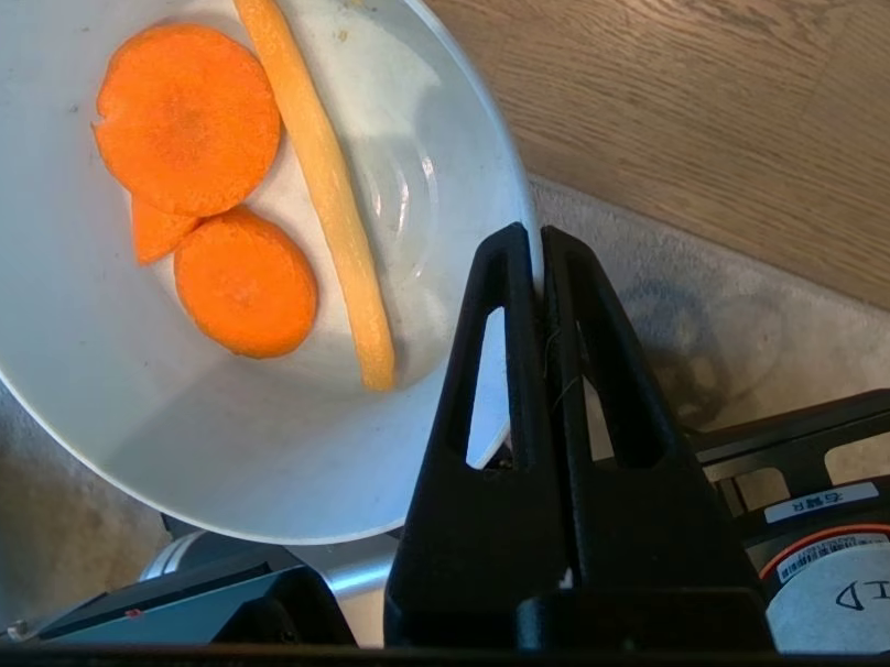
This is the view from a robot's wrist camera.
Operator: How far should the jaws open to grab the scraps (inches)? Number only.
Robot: 1.6
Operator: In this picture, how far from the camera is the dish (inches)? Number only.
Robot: 6.0
